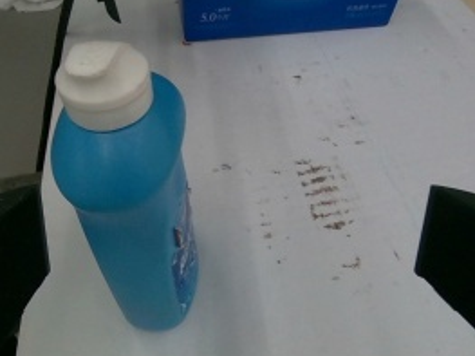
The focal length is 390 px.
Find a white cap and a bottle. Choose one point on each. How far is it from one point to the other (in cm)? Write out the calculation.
White cap: pixel (103, 82), depth ~ 12.5 cm
Bottle: pixel (120, 132), depth ~ 14.0 cm
Gap in the image plane ~ 1.5 cm
Depth gap = 14.0 - 12.5 = 1.5 cm
Total distance = sqrt(gap in the image plane**2 + depth gap**2) = sqrt(1.5**2 + 1.5**2) = 2.1 cm
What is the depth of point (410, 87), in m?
0.40
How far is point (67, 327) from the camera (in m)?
0.27
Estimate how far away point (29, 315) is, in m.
0.28
